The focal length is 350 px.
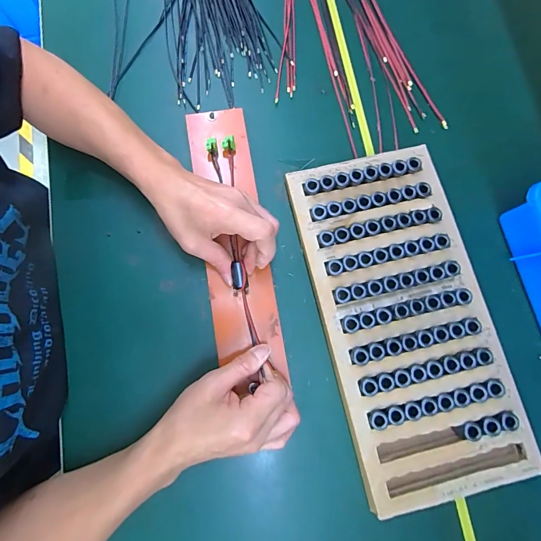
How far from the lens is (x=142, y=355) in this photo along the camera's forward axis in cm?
38.5

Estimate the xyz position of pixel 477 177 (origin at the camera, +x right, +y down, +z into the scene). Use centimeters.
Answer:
(26.7, -12.4, 46.5)

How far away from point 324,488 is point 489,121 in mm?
493

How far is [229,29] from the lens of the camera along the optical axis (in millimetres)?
439

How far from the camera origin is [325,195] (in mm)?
403

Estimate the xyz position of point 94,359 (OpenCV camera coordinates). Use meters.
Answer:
(-0.194, 0.096, 0.381)

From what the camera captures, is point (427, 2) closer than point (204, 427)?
No

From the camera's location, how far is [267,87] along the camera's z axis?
0.439 m

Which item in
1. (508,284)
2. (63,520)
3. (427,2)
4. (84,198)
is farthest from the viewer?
(427,2)

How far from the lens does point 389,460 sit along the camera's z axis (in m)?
0.372

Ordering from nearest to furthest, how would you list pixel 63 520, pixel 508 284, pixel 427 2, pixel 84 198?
pixel 63 520 < pixel 84 198 < pixel 508 284 < pixel 427 2

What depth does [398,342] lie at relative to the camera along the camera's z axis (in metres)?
0.382

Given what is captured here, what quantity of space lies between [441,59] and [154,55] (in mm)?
395

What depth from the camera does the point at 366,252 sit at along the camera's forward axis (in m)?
0.392

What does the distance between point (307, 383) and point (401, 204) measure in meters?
0.225

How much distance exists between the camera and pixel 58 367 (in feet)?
1.177

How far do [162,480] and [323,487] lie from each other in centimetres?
16.4

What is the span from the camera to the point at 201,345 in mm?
386

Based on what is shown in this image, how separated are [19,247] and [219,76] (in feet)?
1.019

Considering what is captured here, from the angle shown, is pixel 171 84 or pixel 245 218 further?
pixel 171 84

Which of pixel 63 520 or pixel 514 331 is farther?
pixel 514 331

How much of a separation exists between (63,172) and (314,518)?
466mm

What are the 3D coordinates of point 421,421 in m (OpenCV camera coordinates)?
(0.148, 0.147, 0.374)
